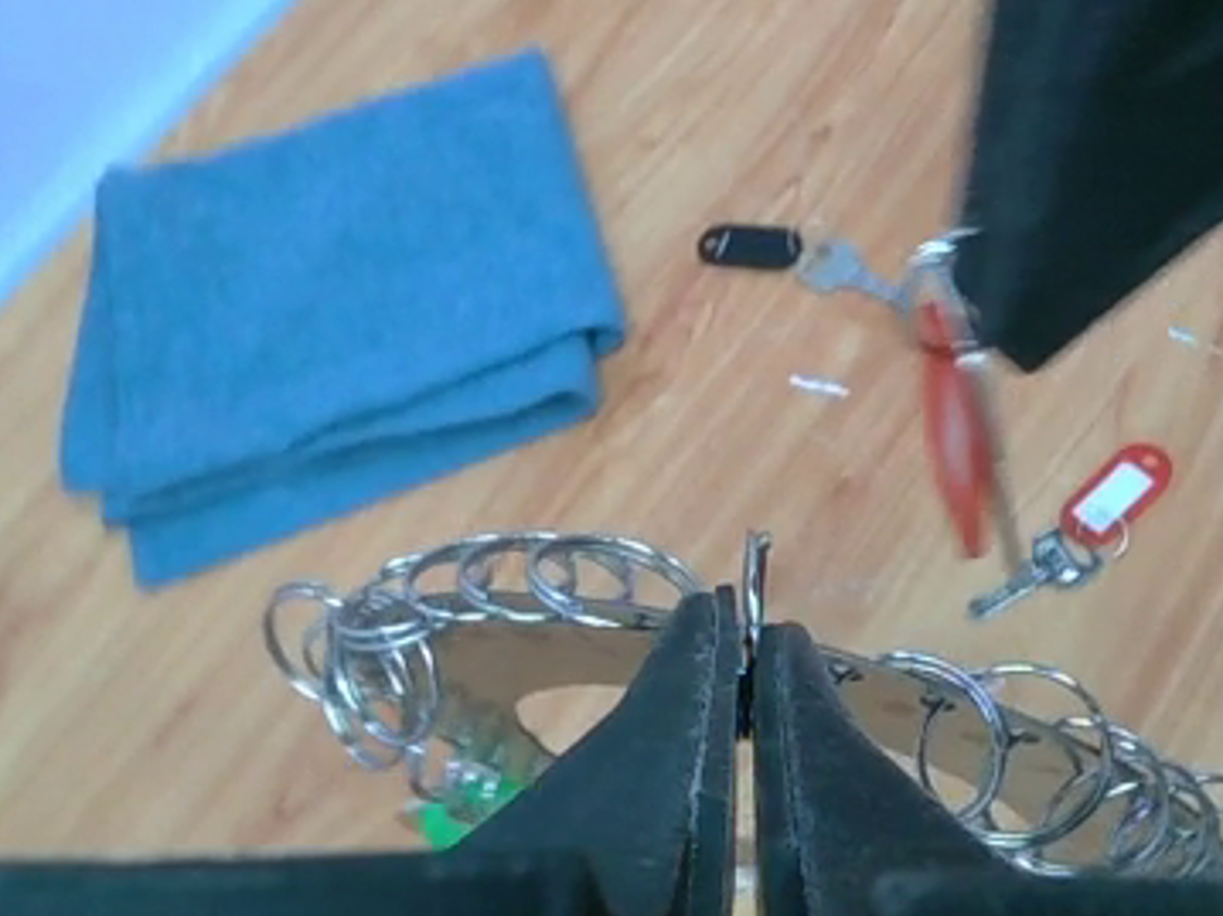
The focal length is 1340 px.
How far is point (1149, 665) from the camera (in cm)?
45.8
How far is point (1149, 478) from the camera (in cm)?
48.9
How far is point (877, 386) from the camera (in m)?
0.54
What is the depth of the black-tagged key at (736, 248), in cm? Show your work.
Physical span ≈ 4.5 cm
Opposite edges: (700, 248), (802, 248)
Apparent span = 802 - 700 = 102 px
Depth = focal length × physical span / apparent span = 1340 × 4.5 / 102 = 59.1 cm
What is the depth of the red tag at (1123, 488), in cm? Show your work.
Physical span ≈ 4.8 cm
Opposite edges: (1072, 539), (1162, 450)
Apparent span = √((1162 - 1072)² + (539 - 450)²) = 127 px
Depth = focal length × physical span / apparent span = 1340 × 4.8 / 127 = 50.6 cm
